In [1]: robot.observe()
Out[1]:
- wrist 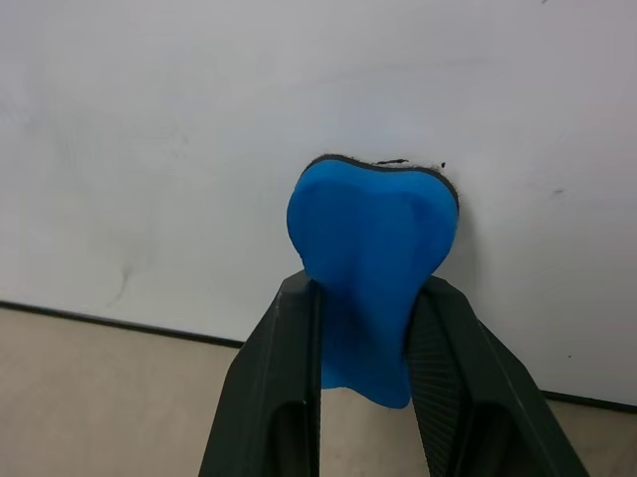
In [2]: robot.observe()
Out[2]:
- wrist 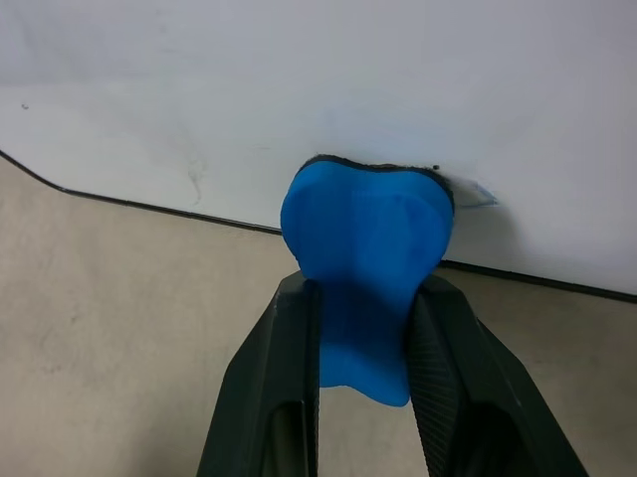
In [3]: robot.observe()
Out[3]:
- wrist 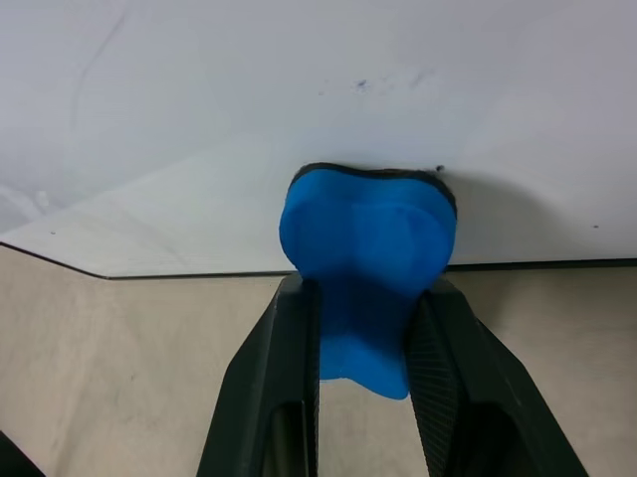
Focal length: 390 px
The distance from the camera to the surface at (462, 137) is 6.5 cm.
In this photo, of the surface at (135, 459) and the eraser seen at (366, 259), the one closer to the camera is the eraser seen at (366, 259).
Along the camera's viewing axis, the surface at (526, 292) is 10.4 cm out.
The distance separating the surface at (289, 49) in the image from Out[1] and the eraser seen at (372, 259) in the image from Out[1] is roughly 4.6 cm.
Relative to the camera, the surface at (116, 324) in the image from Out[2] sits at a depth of 16.0 cm.
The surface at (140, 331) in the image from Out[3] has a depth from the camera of 20.0 cm.
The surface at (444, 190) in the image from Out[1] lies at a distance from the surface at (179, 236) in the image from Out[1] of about 7.4 cm.
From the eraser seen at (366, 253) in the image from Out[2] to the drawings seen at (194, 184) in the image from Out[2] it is 6.6 cm.
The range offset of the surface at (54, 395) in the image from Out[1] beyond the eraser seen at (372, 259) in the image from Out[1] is 5.5 cm.
